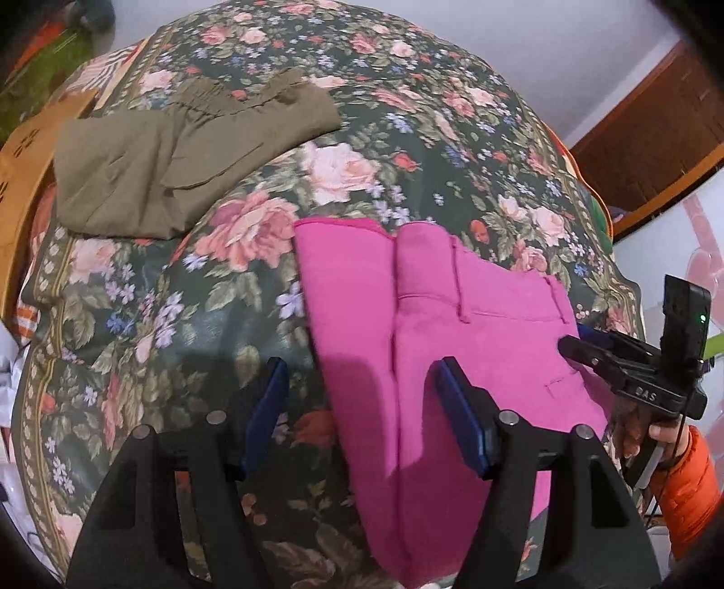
1. Could you tell me how far apart the point at x=415, y=487 and the point at x=169, y=140 really are? [cm] Roughly is fine. Digits only.
34
2. How much distance separates the camera from the point at x=416, y=499? [cm] Roughly is fine. Digits only.
8
3. Which of the two, the point at x=415, y=487 or the point at x=454, y=105, is further from the camera?
point at x=454, y=105
